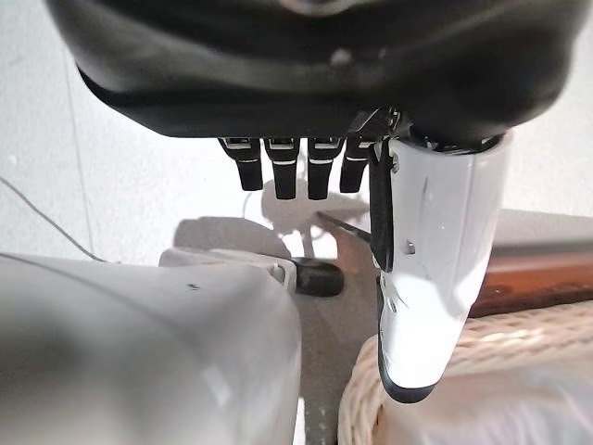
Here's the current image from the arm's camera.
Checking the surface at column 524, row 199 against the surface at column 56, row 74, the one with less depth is the surface at column 56, row 74.
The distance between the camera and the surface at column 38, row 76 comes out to 49.5 centimeters.
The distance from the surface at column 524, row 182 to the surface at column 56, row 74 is 87.8 centimeters.
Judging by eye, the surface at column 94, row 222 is 50.3 centimeters from the camera.
